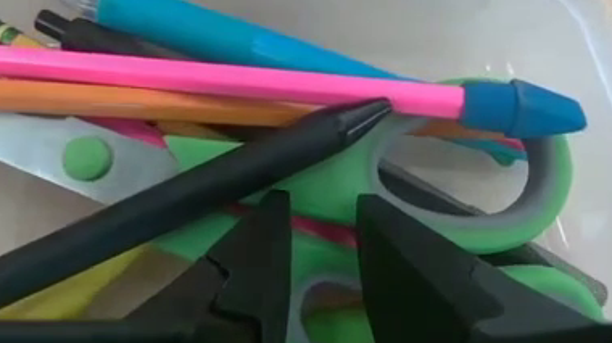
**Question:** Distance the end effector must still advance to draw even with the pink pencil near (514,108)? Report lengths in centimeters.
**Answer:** 1.5

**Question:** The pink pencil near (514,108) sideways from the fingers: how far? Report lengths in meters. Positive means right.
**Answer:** 0.043

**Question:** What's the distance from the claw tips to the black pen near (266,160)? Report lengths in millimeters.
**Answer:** 18

